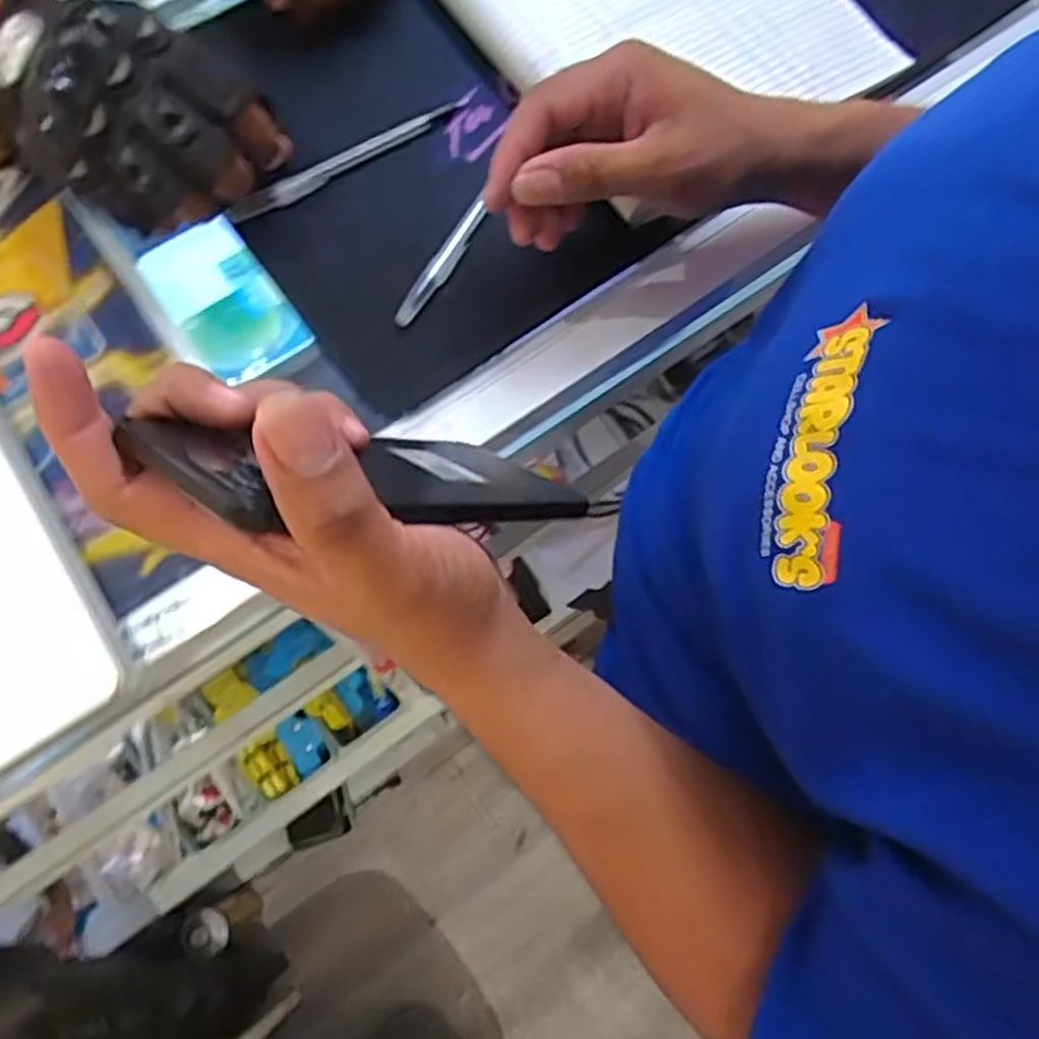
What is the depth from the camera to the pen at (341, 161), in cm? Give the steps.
Opposite edges: (228, 217), (474, 93)
Physical size parallel to the image plane ≈ 16.0 cm
Size in the image = sqrt((474 - 228)^2 + (217 - 93)^2) = 275 px
Focal length ≈ 810 px
Distance = focal length * physical size / size in the image = 810 * 16.0 / 275 = 47.1 cm
